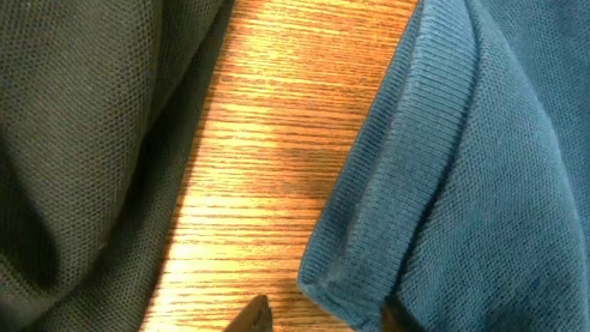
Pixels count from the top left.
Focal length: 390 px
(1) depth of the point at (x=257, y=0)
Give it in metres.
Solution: 0.114 m
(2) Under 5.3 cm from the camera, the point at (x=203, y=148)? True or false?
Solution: false
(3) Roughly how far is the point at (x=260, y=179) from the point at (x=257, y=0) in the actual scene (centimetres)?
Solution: 5.1 cm
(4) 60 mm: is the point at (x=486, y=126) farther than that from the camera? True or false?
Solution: true
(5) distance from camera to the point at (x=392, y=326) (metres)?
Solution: 0.075 m
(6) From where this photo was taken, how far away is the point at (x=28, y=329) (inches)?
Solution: 3.6 in
